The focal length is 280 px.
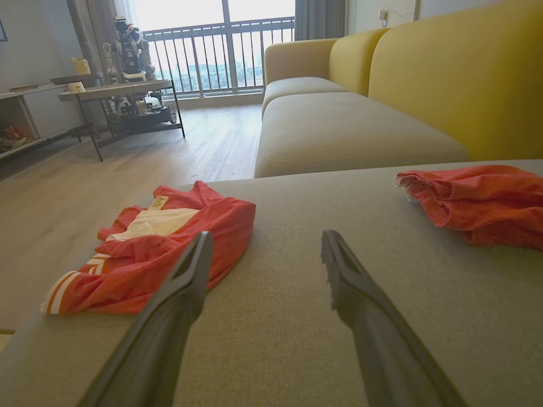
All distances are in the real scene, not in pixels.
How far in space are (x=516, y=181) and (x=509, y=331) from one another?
14.2 cm

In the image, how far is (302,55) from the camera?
2.747 m

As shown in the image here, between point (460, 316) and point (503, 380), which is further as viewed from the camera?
point (460, 316)

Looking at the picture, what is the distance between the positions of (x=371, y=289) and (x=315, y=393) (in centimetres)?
16.3

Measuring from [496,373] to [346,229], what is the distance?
0.615ft

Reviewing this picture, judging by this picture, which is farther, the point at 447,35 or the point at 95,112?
the point at 95,112

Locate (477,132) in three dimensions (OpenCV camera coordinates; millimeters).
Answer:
(555, -192, 747)

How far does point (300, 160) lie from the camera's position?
721 mm

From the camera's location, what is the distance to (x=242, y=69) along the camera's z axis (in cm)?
388.0

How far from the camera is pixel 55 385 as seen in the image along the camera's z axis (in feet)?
0.675

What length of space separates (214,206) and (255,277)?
10.7 centimetres

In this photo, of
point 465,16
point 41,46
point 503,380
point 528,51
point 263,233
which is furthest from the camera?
point 41,46

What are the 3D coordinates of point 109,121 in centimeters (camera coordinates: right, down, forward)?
(-152.6, -78.0, 258.7)

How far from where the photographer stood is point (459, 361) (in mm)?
199

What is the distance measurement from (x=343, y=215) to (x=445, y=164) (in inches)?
11.34

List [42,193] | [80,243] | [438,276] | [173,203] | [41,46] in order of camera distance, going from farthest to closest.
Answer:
[41,46] > [42,193] > [80,243] > [173,203] > [438,276]

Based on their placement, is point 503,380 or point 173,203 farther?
point 173,203

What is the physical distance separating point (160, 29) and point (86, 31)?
997 millimetres

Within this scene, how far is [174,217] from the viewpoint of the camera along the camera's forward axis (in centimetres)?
37.5

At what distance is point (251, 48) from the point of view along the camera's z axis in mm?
3754

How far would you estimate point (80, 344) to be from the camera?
0.235 meters

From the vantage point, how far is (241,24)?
3.626 meters

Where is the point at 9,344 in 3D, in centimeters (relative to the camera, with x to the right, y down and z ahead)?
(-26.3, 14.1, 25.4)
